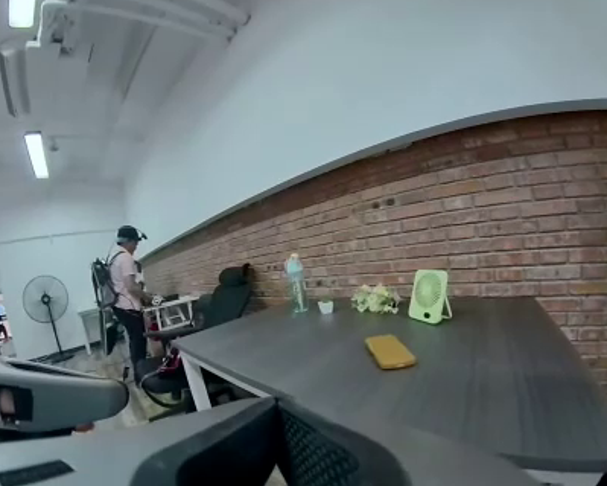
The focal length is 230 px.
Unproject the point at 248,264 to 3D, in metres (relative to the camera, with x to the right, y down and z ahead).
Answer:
(-0.407, 0.152, 1.675)

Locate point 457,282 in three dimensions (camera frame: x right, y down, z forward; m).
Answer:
(0.668, 0.148, 0.897)

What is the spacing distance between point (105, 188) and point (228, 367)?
5.080 metres

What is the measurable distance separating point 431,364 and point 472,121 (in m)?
0.889

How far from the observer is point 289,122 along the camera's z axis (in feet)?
4.136

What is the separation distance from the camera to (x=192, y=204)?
2.032m

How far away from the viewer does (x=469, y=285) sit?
86.4 centimetres

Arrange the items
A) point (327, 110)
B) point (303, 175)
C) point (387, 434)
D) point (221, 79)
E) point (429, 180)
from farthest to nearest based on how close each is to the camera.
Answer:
point (221, 79)
point (303, 175)
point (327, 110)
point (429, 180)
point (387, 434)

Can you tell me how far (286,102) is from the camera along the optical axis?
1262mm

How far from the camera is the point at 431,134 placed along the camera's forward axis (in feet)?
2.915

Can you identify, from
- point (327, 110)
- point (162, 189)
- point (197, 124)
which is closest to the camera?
point (327, 110)

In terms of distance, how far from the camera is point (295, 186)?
1.440 meters

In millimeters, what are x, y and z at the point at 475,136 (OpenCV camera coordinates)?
(710, -466, 835)

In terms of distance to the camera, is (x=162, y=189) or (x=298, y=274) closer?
(x=298, y=274)

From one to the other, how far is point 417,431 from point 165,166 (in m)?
3.087

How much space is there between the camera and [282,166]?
4.326 feet

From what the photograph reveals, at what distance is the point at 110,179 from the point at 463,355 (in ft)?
18.376

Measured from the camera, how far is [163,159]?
2472 millimetres

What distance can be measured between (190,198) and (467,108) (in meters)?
2.122

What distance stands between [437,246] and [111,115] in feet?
12.164

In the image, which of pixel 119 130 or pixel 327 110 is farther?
pixel 119 130

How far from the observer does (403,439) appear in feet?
0.780

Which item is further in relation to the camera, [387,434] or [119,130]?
[119,130]
